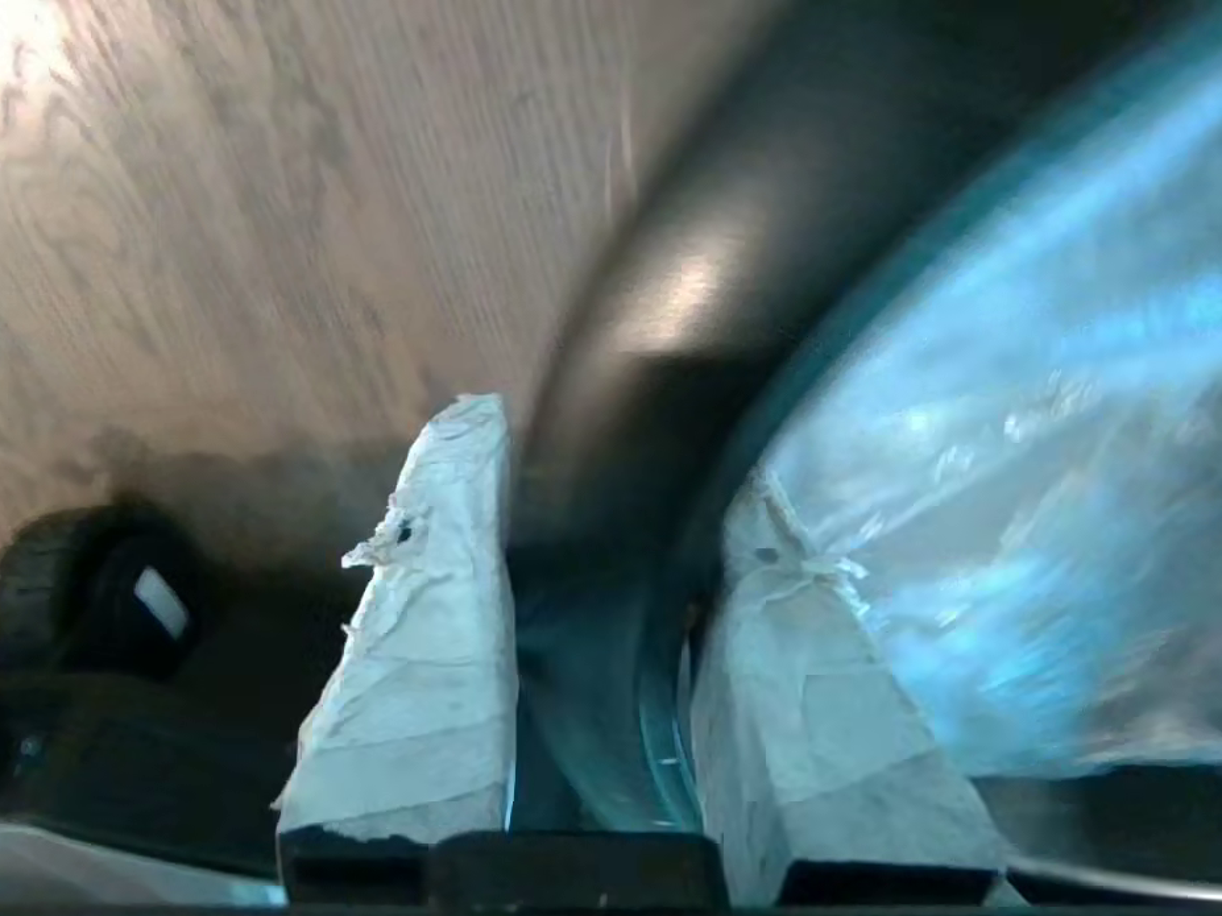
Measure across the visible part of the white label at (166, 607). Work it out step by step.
Physical size ≈ 4.6 cm
Endpoints: (140, 577), (185, 628)
Size in pixels = sqrt((185 - 140)^2 + (628 - 577)^2) = 68 px
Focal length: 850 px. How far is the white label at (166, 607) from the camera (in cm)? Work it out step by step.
Depth = focal length * physical size / size in pixels = 850 * 4.6 / 68 = 57.5 cm
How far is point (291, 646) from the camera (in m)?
0.530
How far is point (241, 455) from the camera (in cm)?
55.0
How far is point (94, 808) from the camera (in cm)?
37.2
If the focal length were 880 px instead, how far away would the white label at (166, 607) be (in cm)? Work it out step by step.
Depth = focal length * physical size / size in pixels = 880 * 4.6 / 68 = 59.5 cm
